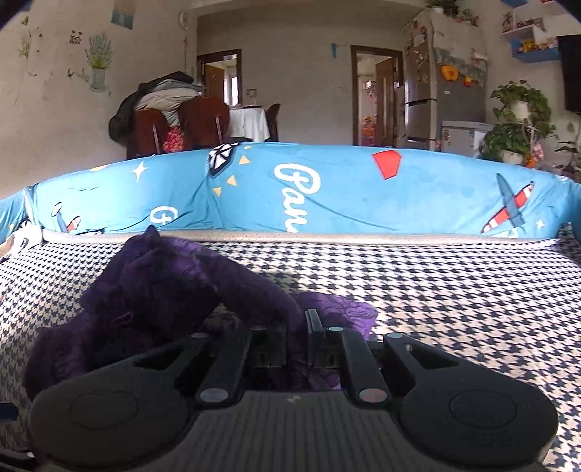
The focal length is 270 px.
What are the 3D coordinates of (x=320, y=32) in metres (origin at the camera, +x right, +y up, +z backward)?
(0.433, 3.375, -3.117)

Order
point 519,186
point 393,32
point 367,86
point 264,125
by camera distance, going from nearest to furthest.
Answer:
point 519,186
point 264,125
point 393,32
point 367,86

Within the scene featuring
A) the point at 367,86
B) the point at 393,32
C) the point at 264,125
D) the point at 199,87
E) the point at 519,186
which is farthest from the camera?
the point at 367,86

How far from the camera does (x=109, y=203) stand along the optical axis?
1.773ft

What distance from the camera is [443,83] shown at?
1.664m

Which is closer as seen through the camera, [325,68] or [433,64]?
[433,64]

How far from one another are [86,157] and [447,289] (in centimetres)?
185.4

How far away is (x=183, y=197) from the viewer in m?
0.516

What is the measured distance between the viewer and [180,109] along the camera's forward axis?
1.468 m

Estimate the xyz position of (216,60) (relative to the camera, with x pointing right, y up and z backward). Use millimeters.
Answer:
(-1218, 3067, -3398)

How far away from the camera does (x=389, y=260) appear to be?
1.348 feet

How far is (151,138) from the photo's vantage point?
1499 millimetres

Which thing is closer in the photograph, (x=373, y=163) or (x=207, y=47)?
(x=373, y=163)

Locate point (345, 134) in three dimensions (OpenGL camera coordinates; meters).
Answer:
(0.827, 1.829, -3.872)

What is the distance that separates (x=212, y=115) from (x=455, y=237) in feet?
5.110

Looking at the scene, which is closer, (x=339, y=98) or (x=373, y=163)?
(x=373, y=163)

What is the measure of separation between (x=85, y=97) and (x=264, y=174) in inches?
62.56

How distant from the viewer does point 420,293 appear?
331 millimetres

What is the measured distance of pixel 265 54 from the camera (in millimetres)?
3335

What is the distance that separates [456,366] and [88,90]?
198.1 cm

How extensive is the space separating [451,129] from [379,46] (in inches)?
107.36

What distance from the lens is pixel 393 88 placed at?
140.34 inches

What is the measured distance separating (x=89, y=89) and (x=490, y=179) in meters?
2.022
